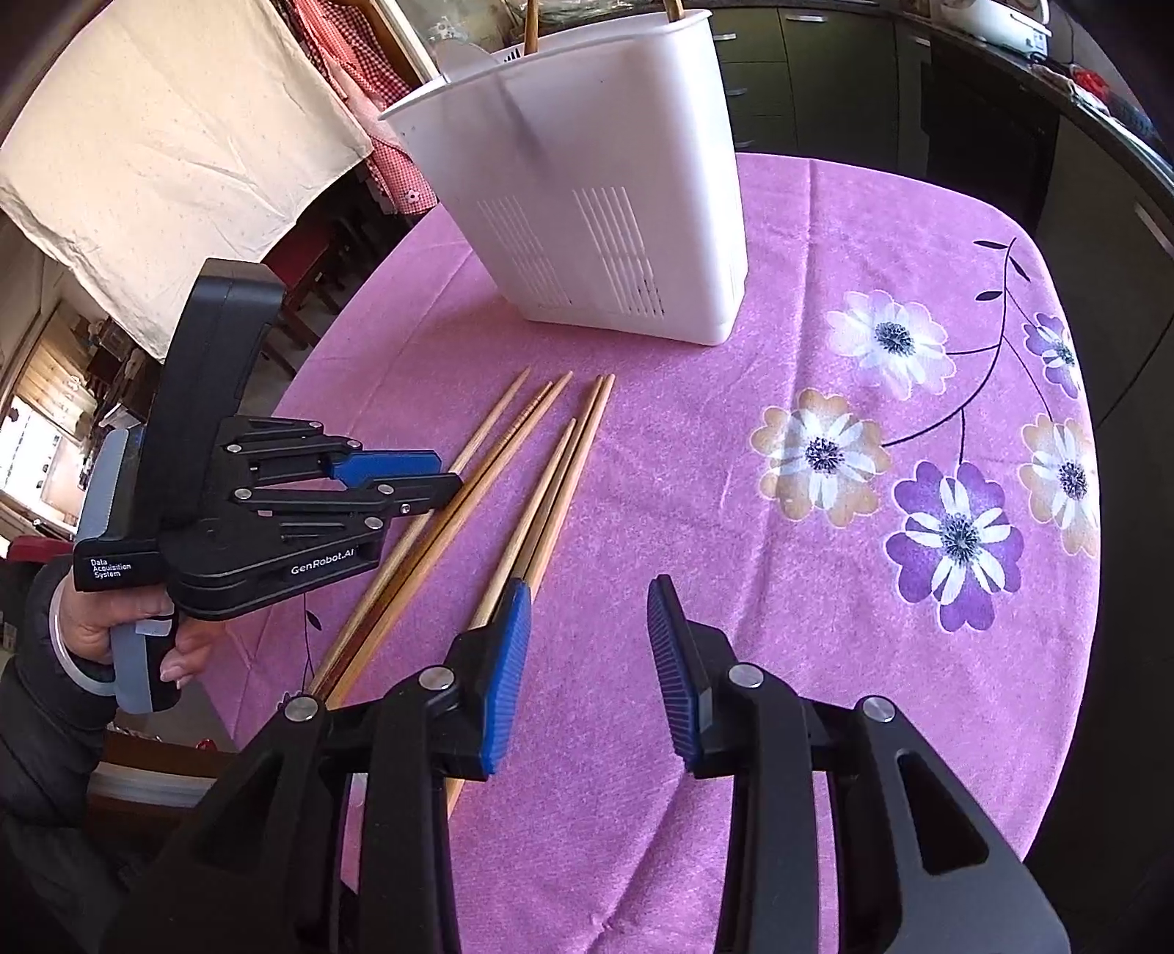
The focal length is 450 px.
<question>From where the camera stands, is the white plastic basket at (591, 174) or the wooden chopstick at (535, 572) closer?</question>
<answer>The white plastic basket</answer>
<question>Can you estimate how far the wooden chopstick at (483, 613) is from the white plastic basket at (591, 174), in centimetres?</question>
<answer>18.7cm</answer>
